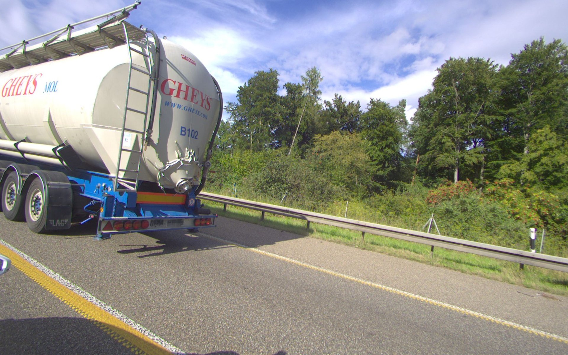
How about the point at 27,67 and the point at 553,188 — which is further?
the point at 553,188

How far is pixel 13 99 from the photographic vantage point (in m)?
6.22

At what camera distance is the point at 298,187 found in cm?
2104

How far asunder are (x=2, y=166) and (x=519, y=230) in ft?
60.3

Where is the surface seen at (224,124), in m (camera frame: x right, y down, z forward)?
(-1.19, -1.15, 5.76)

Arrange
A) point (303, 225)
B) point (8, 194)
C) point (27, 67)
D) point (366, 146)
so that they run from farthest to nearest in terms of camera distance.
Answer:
1. point (366, 146)
2. point (303, 225)
3. point (27, 67)
4. point (8, 194)

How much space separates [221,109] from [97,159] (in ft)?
8.07

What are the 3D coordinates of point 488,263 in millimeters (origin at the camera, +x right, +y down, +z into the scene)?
(6419, 2362, 9215)

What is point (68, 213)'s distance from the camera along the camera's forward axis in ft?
17.3

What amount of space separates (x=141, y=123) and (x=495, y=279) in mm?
8246

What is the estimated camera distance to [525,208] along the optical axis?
48.6ft

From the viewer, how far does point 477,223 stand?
45.8ft

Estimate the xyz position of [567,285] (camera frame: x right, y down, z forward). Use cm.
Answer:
(682, 234, 706)

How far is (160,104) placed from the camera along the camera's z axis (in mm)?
4578

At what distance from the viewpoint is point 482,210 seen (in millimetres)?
14227

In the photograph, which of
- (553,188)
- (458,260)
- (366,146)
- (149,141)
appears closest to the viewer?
(149,141)

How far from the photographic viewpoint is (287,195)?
18.8 m

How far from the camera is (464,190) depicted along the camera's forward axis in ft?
54.4

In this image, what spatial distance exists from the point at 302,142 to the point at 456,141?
3803 centimetres

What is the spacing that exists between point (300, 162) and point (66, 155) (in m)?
20.6

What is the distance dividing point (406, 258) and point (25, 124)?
9491mm

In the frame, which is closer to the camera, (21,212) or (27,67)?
(21,212)

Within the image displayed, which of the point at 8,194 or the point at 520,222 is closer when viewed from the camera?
the point at 8,194
